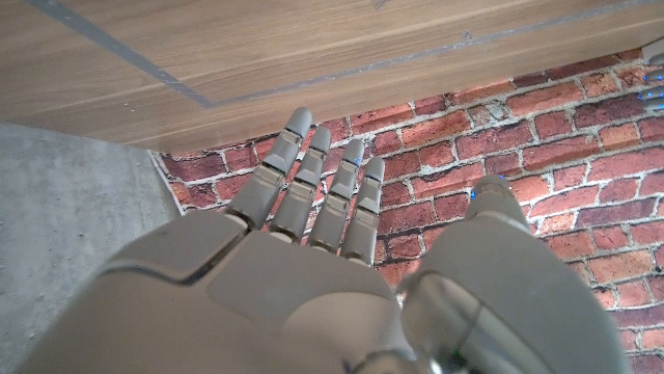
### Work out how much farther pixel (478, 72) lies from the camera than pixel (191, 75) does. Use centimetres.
23.9 cm

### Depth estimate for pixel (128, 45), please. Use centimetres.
21.9 cm

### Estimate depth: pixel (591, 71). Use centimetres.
59.5 cm

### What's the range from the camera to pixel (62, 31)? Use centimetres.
19.1 cm

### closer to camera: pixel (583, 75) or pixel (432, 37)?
Pixel (432, 37)

